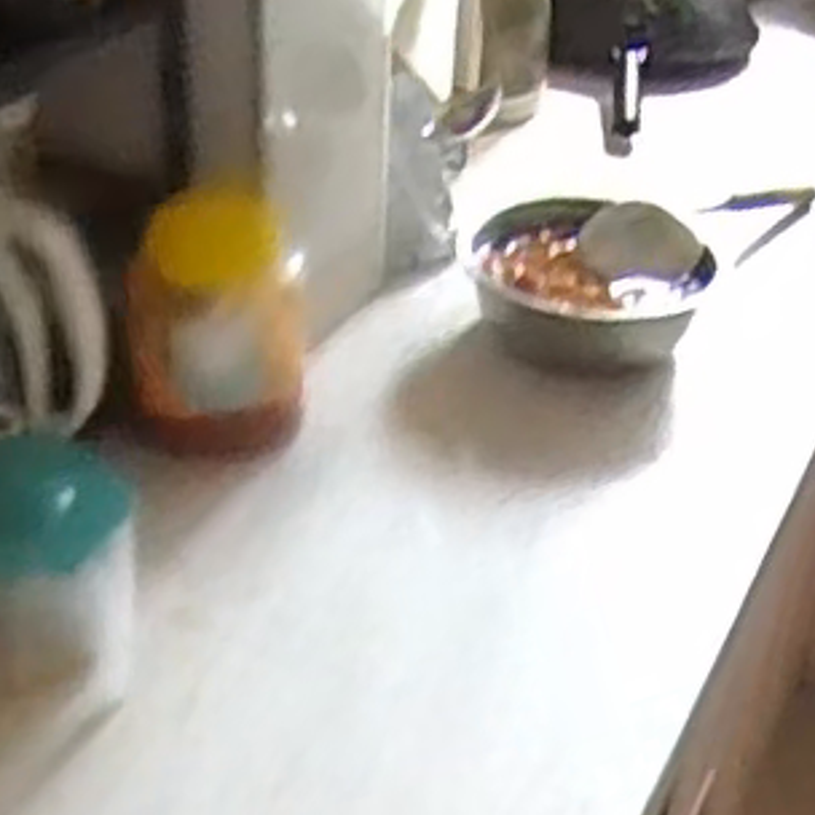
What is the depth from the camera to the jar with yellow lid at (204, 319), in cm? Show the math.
Opposite edges: (195, 184), (230, 456)
True size across the line of sight ~ 18.5 cm
Apparent size = sqrt((230 - 195)**2 + (456 - 184)**2) = 274 px
Focal length ~ 1520 px
Distance from the camera = focal length * true size / apparent size = 1520 * 18.5 / 274 = 102.6 cm
